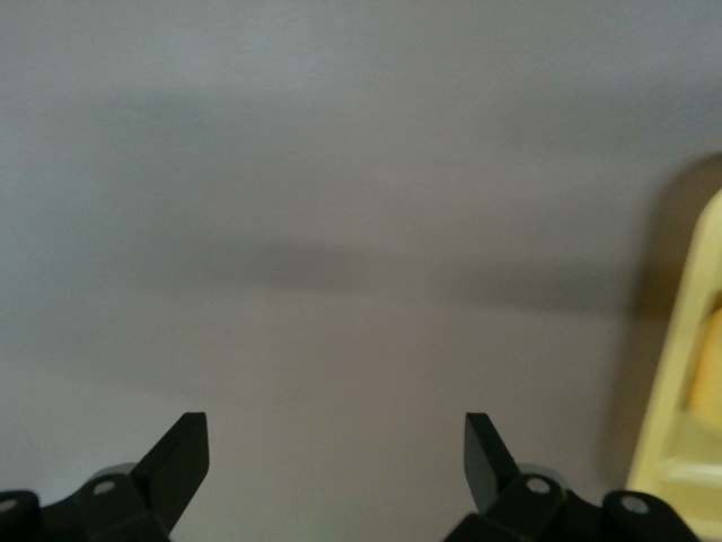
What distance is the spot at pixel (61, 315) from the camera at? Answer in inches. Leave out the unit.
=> 16
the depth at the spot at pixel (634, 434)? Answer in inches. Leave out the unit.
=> 12
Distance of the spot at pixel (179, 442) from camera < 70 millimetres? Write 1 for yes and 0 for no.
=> 0
